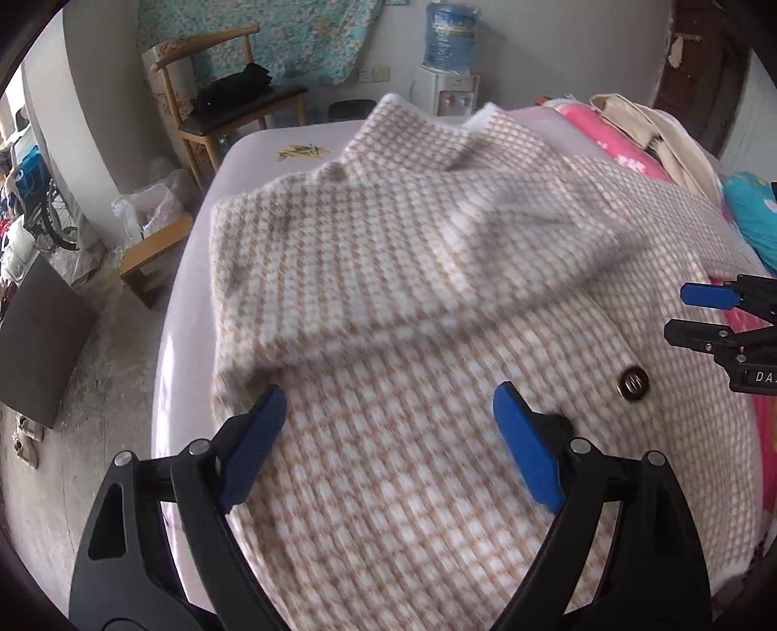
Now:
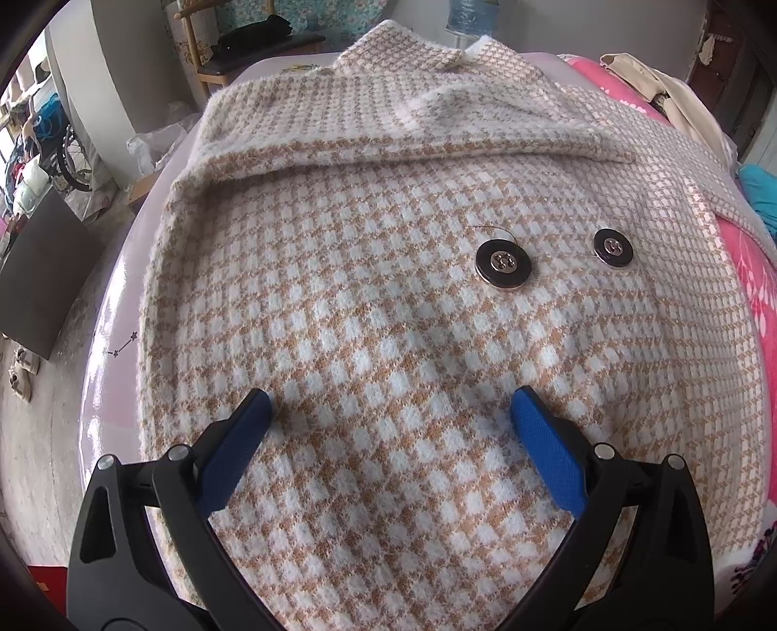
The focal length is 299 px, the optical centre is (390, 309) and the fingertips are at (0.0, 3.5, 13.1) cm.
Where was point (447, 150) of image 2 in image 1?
[497, 313]
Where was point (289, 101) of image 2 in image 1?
[307, 224]
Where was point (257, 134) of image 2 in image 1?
[287, 283]
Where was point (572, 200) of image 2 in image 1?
[602, 340]
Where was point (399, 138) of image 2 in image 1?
[453, 308]
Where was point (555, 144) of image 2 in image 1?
[586, 272]
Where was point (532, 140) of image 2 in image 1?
[568, 276]
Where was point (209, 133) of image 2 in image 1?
[225, 272]
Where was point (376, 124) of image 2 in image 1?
[417, 271]
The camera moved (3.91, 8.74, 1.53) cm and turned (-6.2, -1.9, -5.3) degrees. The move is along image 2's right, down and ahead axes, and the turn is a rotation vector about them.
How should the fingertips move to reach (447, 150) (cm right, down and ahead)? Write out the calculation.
Same point in image 1: (497, 313)
Lens distortion: too large to triangulate
Depth ≈ 16.3 cm
Right of the camera ≈ 3.5 cm
Down from the camera ≈ -9.8 cm
Offset = (right, down, depth) - fingertips = (3.5, -9.8, 16.3) - (0.0, 3.5, 13.1) = (3.5, -13.3, 3.2) cm
Would closing now pinch that exact spot? no
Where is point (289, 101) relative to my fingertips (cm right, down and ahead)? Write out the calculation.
Same point in image 1: (307, 224)
Lens distortion: too large to triangulate
Depth ≈ 21.2 cm
Right of the camera ≈ -9.3 cm
Down from the camera ≈ -18.9 cm
Offset = (right, down, depth) - fingertips = (-9.3, -18.9, 21.2) - (0.0, 3.5, 13.1) = (-9.3, -22.4, 8.1) cm
Would closing now pinch that exact spot? no
